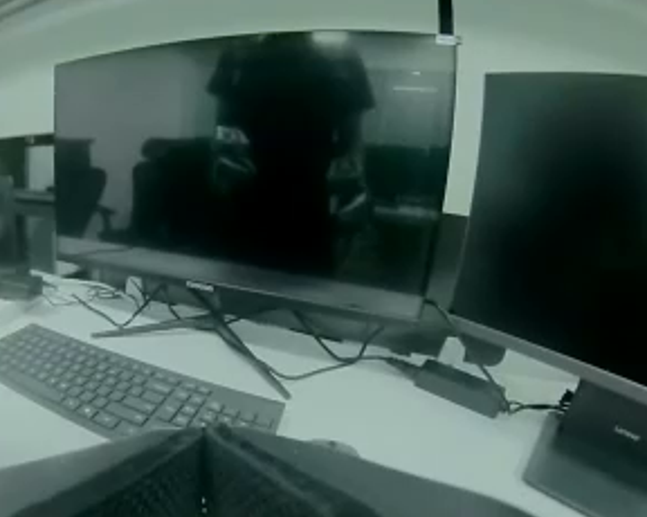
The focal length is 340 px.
**Tell me the distance from the viewpoint to pixel (16, 133). Roughly is fine.**
0.91 m.

**Estimate, in the real 3D scene, the distance from pixel (203, 437) to pixel (138, 127). Roughly is fine.**
0.48 m.

**How far is pixel (138, 127) from where the picture was taken? Roughly is fine.**
0.43 m.

**how far away is pixel (41, 144) from the camera in this shot
Roughly is fine.**
1.06 m.

**Could you figure out which of pixel (138, 225) and pixel (198, 52) is farther away?**
Pixel (138, 225).

**distance camera pixel (367, 189)
Roughly is fine.**
0.43 m.

**Kindly provide the distance between pixel (138, 225) and pixel (198, 52). Roughly is fine.**
0.27 m.

**Are the camera and pixel (203, 437) less than 0.04 m apart? Write 1 for yes and 0 for no.**
0

